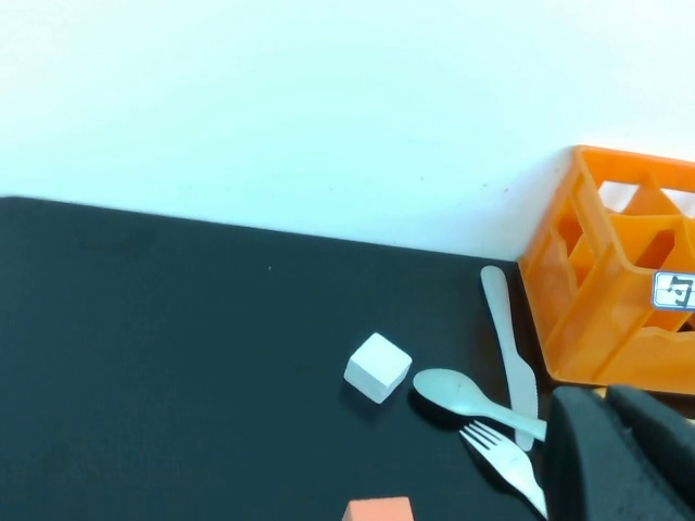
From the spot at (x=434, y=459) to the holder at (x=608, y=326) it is 15.6 cm.
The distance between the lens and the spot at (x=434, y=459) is 46.0 cm.
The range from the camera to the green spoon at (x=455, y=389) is 48.9 cm.
